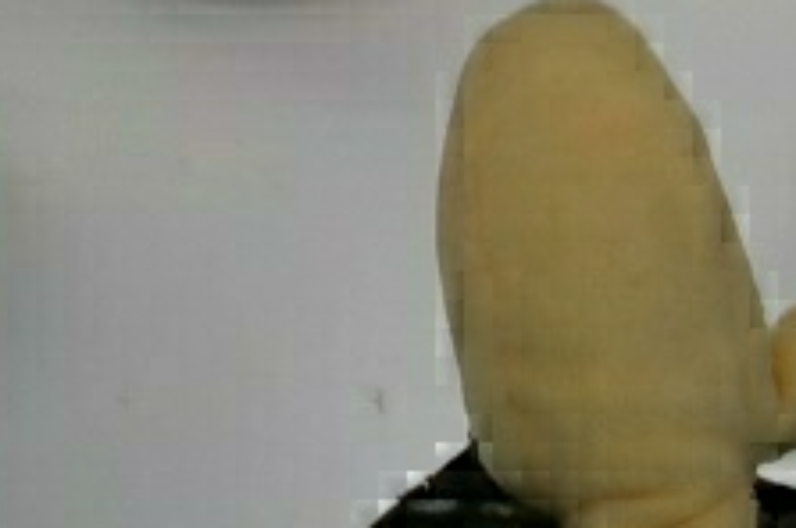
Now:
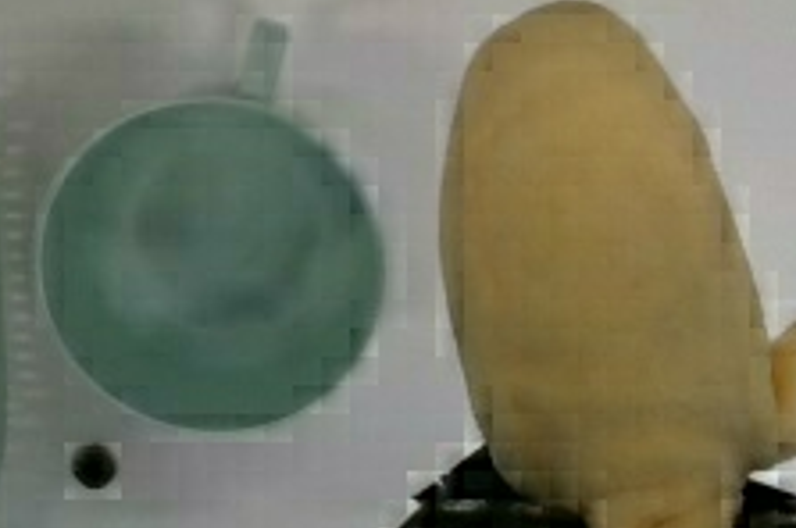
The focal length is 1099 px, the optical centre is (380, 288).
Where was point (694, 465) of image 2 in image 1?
moved
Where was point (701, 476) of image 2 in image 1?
moved
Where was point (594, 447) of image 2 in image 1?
moved
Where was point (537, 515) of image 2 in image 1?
on the gripper
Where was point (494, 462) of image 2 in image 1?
on the gripper
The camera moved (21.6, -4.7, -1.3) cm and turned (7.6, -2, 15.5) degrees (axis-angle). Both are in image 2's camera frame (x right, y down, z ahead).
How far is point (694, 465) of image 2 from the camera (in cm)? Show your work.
Match in image 1: it moved, so can't triangulate
Depth ≈ 13.7 cm
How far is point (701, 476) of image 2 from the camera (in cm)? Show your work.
Match in image 1: it moved, so can't triangulate
Depth ≈ 13.6 cm
